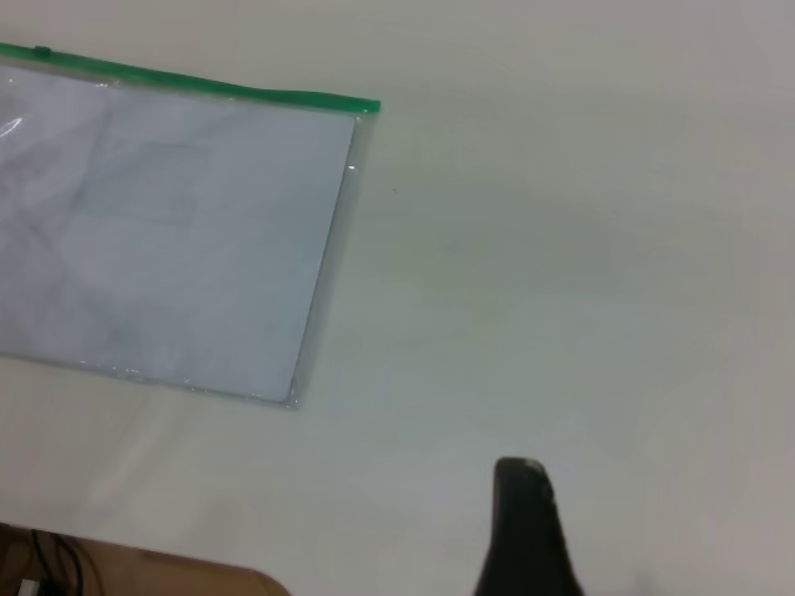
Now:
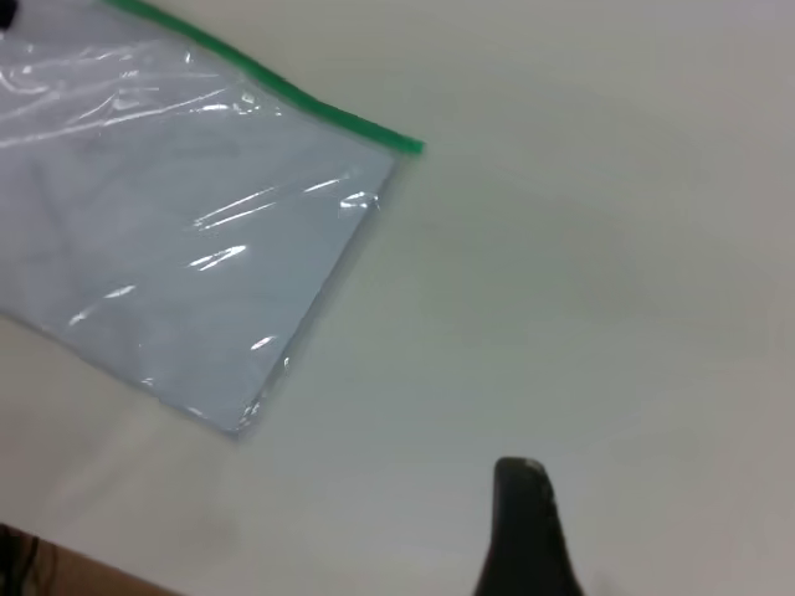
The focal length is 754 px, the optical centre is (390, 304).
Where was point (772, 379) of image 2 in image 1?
[737, 274]
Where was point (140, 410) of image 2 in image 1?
[155, 405]
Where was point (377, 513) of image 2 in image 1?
[390, 460]
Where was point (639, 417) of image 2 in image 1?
[619, 331]
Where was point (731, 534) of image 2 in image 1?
[721, 422]
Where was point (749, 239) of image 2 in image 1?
[697, 149]
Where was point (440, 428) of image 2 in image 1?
[436, 374]
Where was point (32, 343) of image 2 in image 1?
[44, 361]
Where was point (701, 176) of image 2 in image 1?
[642, 100]
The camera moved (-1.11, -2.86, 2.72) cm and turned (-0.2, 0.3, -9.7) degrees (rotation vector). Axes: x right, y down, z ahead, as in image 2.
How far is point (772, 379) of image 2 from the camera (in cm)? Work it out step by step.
Match in image 1: (737, 274)
Lens distortion: small
Corrected for the turn = (737, 274) rotated by (0.2, -0.3, 9.7) degrees = (733, 330)
Disparity in y = 330 - 379 = -49 px
Pixels from centre = 330 - 304 = 26 px
Depth = (focal length · move down - pixels from centre · move ahead) / disparity = (754 · (-2.86) - 26 · 2.72) / (-49) = (-2156.44 - 70.72) / (-49) = -2227.16 / (-49) = 45.5 cm
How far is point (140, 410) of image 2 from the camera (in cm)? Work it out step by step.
Match in image 1: (155, 405)
Lens distortion: small
Corrected for the turn = (155, 405) rotated by (0.2, -0.3, 9.7) degrees = (137, 361)
Disparity in y = 361 - 410 = -49 px
Pixels from centre = 361 - 304 = 57 px
Depth = (focal length · move down - pixels from centre · move ahead) / disparity = (754 · (-2.86) - 57 · 2.72) / (-49) = (-2156.44 - 155.04) / (-49) = -2311.48 / (-49) = 47.2 cm
